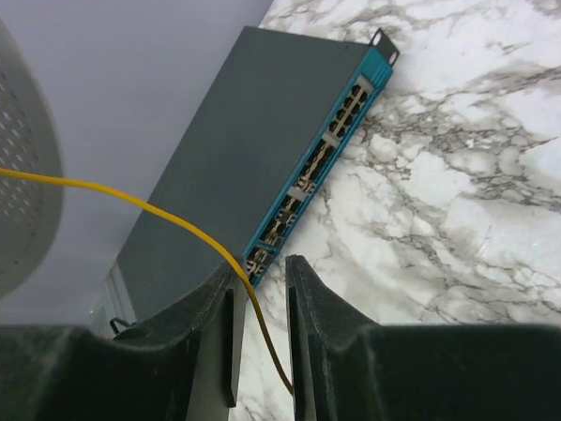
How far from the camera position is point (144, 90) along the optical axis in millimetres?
632

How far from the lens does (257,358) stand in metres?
0.39

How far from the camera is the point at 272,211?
0.39 meters

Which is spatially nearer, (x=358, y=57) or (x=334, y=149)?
(x=358, y=57)

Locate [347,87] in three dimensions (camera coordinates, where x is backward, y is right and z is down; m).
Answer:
(-0.366, 0.067, -0.122)

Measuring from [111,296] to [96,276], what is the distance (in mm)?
61

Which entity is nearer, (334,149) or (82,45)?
(334,149)

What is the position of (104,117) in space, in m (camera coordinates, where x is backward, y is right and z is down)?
(-0.618, -0.296, -0.156)

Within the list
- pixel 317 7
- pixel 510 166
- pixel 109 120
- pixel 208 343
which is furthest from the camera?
pixel 109 120

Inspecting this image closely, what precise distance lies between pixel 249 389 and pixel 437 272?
23.3cm

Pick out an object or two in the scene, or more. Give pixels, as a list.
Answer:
- cable (166,214)

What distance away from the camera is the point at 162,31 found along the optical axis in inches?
23.98

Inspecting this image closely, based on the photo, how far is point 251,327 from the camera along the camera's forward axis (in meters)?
0.41

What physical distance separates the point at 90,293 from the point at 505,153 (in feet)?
2.48

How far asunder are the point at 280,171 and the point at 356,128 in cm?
9.3

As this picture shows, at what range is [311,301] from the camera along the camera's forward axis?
3.68 inches

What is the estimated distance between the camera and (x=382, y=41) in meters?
0.37

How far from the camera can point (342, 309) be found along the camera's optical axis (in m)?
0.09
